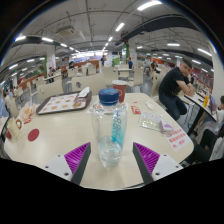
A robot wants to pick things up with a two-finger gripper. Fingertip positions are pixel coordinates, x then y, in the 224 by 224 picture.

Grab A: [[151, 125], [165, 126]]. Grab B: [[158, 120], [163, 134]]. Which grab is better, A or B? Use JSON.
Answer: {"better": "B", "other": "finger_hits_object"}

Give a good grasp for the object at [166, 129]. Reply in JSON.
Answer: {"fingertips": [[158, 120], [165, 134]]}

